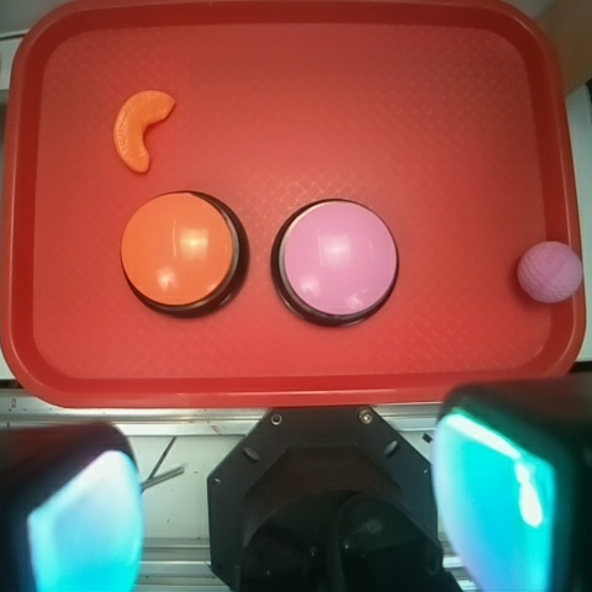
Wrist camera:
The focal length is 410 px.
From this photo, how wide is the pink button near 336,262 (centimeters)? approx. 8.2 centimeters
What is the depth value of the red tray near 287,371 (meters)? approx. 0.291 meters
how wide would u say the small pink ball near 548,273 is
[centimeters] approx. 4.2 centimeters
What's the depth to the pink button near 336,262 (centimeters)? approx. 26.1 centimeters
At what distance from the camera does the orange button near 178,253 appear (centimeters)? approx. 25.8 centimeters
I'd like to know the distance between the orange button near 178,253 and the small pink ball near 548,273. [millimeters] approx. 243 millimeters
